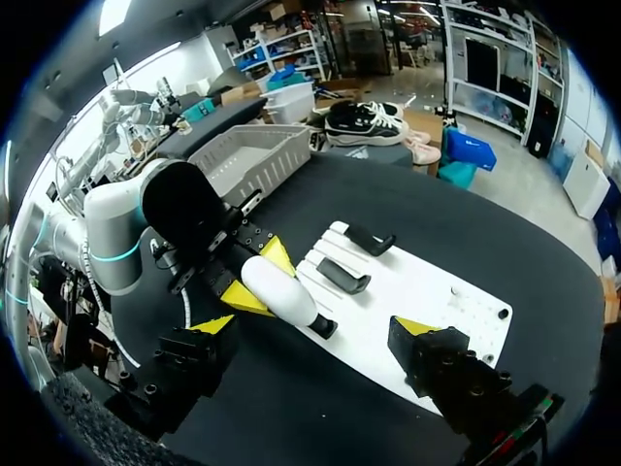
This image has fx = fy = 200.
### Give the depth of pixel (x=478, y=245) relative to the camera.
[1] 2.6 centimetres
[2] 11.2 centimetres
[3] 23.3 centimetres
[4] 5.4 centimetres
[3]

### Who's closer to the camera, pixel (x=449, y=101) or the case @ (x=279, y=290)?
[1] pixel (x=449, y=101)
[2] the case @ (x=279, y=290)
[2]

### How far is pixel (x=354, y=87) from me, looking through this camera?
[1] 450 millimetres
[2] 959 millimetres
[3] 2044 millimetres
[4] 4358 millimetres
[3]

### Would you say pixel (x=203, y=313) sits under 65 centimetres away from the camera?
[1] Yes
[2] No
[1]

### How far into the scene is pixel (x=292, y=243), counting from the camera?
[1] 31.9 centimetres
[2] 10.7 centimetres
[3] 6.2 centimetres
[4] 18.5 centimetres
[1]

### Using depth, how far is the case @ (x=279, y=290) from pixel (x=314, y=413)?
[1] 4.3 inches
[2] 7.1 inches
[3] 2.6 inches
[2]

